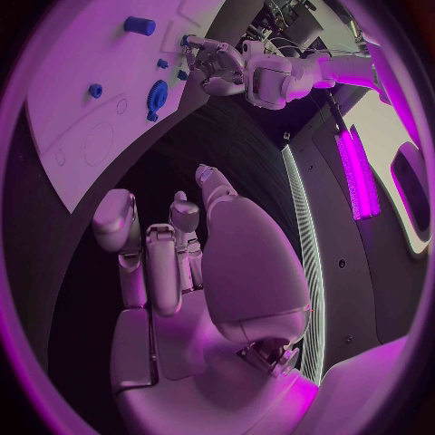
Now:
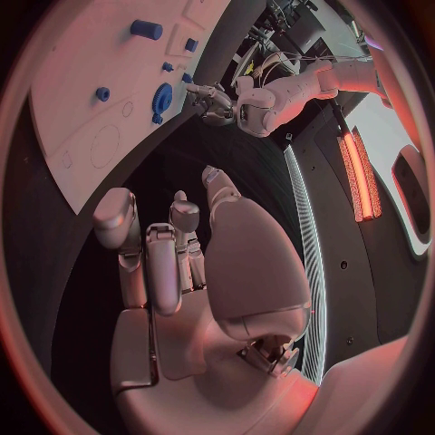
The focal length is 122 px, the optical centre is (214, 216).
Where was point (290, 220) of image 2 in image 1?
[288, 220]
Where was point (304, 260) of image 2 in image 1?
[303, 260]
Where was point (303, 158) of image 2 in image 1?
[301, 157]
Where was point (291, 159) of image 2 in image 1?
[289, 159]
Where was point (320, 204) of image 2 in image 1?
[318, 203]
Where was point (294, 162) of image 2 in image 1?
[292, 162]
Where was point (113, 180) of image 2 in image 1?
[108, 178]
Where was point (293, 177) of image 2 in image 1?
[291, 177]
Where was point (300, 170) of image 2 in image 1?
[298, 170]
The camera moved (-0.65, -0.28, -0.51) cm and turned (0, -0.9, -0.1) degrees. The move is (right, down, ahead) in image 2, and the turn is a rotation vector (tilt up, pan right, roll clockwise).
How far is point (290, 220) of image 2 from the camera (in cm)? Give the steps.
Match in image 1: (288, 220)
Lens distortion: too large to triangulate
Depth ~ 128.3 cm
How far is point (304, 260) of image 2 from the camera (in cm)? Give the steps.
Match in image 1: (303, 260)
Lens distortion: too large to triangulate
Depth ~ 115.7 cm
